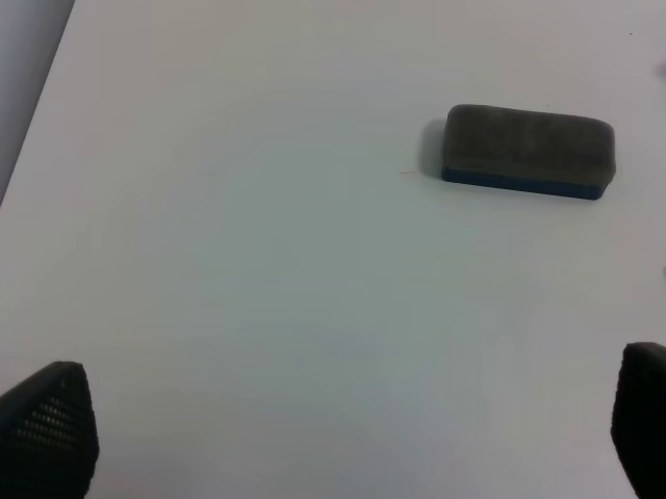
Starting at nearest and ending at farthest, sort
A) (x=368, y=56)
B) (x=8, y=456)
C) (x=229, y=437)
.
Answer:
(x=8, y=456), (x=229, y=437), (x=368, y=56)

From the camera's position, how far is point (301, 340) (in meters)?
0.389

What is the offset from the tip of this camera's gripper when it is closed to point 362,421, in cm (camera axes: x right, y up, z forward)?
(1.1, -6.9, 24.0)

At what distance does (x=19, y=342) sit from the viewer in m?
0.397

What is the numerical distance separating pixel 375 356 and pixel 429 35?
0.292 m

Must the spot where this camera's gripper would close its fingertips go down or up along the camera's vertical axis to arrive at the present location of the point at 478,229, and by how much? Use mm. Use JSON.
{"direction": "up", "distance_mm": 43}

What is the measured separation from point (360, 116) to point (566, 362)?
23.4 centimetres

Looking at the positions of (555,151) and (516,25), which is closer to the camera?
(555,151)

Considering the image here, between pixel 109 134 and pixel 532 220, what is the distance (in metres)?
0.319

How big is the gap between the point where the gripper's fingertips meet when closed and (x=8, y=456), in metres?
0.058

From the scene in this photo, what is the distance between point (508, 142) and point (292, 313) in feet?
0.616

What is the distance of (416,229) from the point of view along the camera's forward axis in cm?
42.9

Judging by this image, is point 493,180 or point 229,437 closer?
point 229,437

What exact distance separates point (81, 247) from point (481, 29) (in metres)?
0.360

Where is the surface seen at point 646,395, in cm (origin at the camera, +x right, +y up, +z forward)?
(5.3, -2.5, 10.9)

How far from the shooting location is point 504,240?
42.0 centimetres

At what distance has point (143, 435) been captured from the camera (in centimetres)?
36.2

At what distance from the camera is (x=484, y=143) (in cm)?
43.7

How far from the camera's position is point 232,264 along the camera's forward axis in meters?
0.421

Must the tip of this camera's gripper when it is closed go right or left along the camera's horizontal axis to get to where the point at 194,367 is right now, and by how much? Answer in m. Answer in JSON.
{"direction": "left", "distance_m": 0.089}

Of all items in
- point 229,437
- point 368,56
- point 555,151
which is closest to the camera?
point 229,437

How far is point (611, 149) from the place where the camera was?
0.435 meters

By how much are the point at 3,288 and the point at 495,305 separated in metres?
0.318

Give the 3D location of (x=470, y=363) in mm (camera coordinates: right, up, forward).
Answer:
(79, -66, 376)

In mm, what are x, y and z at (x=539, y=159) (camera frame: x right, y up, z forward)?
(137, 62, 429)

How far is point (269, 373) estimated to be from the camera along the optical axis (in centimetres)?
37.8

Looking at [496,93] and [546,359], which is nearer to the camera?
[546,359]
